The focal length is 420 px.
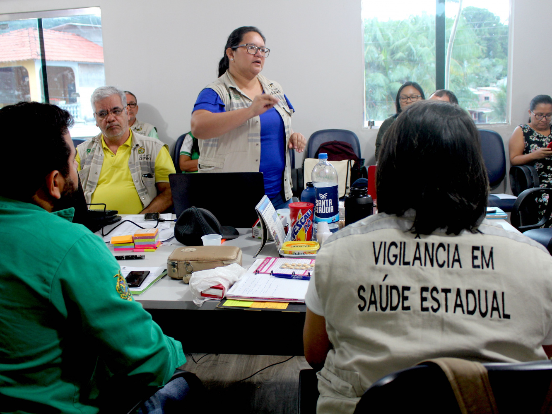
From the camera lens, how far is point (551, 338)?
82cm

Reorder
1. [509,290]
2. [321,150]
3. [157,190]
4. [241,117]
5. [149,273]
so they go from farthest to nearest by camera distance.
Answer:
[321,150], [157,190], [241,117], [149,273], [509,290]

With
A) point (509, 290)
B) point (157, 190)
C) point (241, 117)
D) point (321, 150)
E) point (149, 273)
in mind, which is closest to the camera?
point (509, 290)

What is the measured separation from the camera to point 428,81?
4.50 m

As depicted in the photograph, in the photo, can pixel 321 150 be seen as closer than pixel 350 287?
No

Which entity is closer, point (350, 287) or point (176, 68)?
point (350, 287)

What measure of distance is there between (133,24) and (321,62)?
6.96ft

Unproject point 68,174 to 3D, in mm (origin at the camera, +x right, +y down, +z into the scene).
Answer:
(-483, -76, 966)

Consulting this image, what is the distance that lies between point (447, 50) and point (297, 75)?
155 cm

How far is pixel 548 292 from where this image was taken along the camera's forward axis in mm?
760

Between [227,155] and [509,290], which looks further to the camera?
[227,155]

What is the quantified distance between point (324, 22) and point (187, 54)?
1513mm

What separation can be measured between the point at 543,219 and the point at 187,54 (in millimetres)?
3717

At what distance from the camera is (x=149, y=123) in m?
4.74

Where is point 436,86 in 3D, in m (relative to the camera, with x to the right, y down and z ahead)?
(1.68, -1.26, 4.50)

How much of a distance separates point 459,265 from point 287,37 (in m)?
4.17

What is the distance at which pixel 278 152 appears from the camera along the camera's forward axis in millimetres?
2441

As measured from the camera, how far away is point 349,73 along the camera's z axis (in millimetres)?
4469

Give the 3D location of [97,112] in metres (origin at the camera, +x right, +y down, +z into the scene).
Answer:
(-1.14, -0.60, 2.66)

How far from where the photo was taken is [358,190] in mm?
1694

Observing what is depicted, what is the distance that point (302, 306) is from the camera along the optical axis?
1185 millimetres

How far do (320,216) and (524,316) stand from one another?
3.43 ft

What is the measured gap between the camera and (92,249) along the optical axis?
2.82ft
